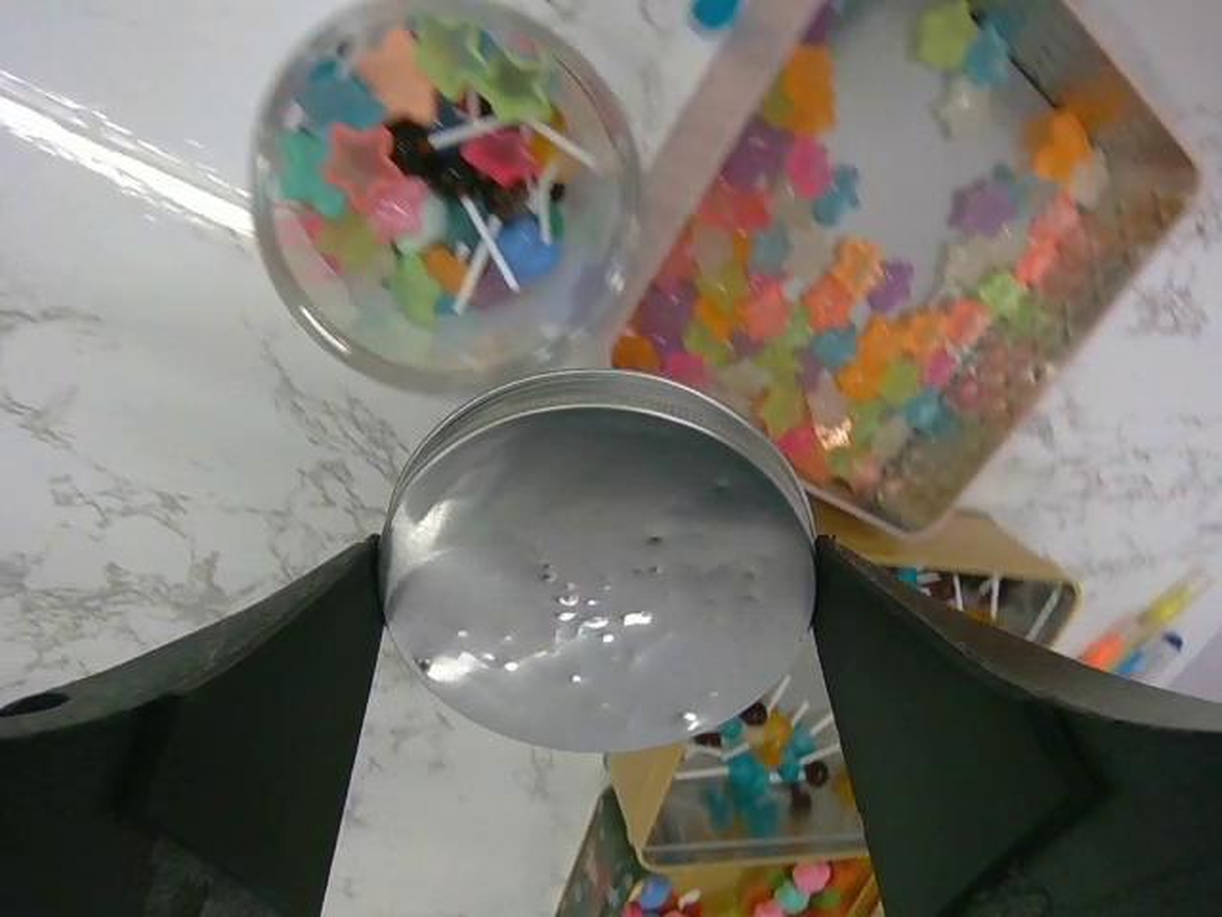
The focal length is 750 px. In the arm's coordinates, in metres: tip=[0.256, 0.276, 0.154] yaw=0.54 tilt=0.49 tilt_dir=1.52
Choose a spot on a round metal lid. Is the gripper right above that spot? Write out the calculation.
Round metal lid: at (573, 516)
Where the gripper would land: (598, 564)
Offset right in the image ≈ -0.007 m
Offset up in the image ≈ 0.014 m
Image right, in the arm's axes = (cos(yaw), sin(yaw)) = (cos(0.54), sin(0.54)) = (0.858, 0.514)
Image up, in the arm's axes = (-sin(yaw), cos(yaw)) = (-0.514, 0.858)
Move = offset right × image right + offset up × image up = -0.007 × (0.858, 0.514) + 0.014 × (-0.514, 0.858) = (-0.013, 0.008) m
Goal = tip + move = (0.256, 0.276) + (-0.013, 0.008) = (0.243, 0.284) m
Length of the move = √((-0.013)² + 0.008²) = 0.015 m
Lined up (within 0.02 m)? 0.015 < 0.02, so yes
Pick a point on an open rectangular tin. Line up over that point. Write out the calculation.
Open rectangular tin: at (883, 144)
Where the gripper would land: (598, 564)
Offset right in the image ≈ 0.152 m
Offset up in the image ≈ 0.066 m
Image right, in the arm's axes = (cos(yaw), sin(yaw)) = (cos(0.54), sin(0.54)) = (0.858, 0.514)
Image up, in the arm's axes = (-sin(yaw), cos(yaw)) = (-0.514, 0.858)
Move = offset right × image right + offset up × image up = 0.152 × (0.858, 0.514) + 0.066 × (-0.514, 0.858) = (0.096, 0.135) m
Goal = tip + move = (0.256, 0.276) + (0.096, 0.135) = (0.352, 0.411) m
Length of the move = √(0.096² + 0.135²) = 0.166 m
Already lined up (within 0.02 m)? 0.166 ≥ 0.02, so no
